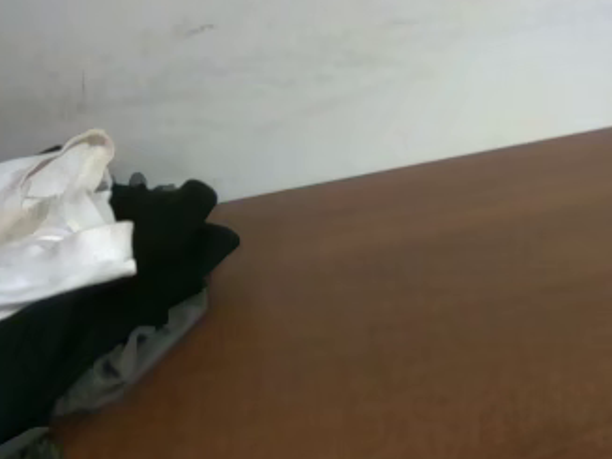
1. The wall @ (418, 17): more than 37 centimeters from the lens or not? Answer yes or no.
Yes
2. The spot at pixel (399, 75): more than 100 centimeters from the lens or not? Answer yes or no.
No
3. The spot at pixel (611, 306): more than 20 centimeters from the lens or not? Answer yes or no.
Yes
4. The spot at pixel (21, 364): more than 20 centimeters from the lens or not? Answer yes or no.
Yes
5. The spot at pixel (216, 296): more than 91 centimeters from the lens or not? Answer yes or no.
No
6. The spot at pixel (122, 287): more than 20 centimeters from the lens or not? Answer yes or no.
Yes
